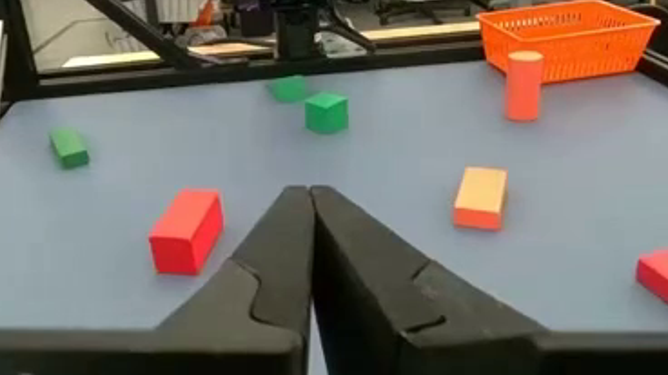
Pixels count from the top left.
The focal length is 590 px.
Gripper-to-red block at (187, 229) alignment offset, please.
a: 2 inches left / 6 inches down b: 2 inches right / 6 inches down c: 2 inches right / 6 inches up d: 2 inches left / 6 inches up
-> a
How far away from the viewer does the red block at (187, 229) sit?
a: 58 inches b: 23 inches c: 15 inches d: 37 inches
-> c
